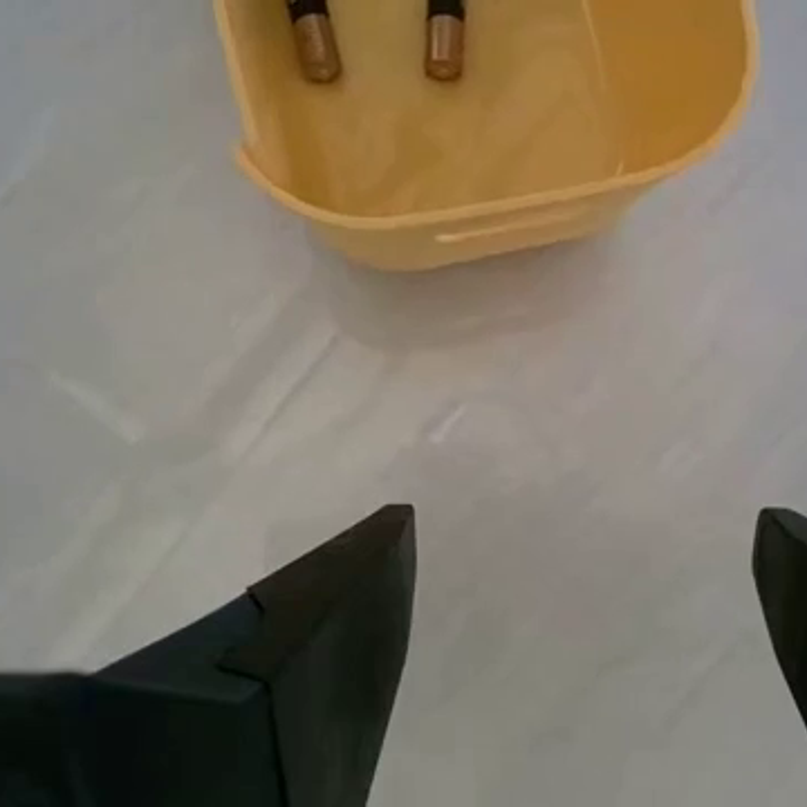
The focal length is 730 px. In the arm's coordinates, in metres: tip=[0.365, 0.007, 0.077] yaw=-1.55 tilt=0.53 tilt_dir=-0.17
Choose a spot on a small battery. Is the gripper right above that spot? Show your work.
Small battery: pixel (438, 32)
Going straight down, the gripper lands at: (505, 537)
Gap right in the image ≈ -0.019 m
Gap up in the image ≈ 0.128 m
Image right, in the arm's axes = (cos(yaw), sin(yaw)) = (cos(-1.55), sin(-1.55)) = (0.021, -1.000)
Image up, in the arm's axes = (-sin(yaw), cos(yaw)) = (1.000, 0.021)
Move = gap right · image right + gap up · image up = -0.019 · (0.021, -1.000) + 0.128 · (1.000, 0.021) = (0.128, 0.022) m
Goal = tip + move = (0.365, 0.007) + (0.128, 0.022) = (0.493, 0.029) m
Distance to move = √(0.128² + 0.022²) = 0.130 m
Lined up (within 0.02 m)? 0.130 ≥ 0.02, so no
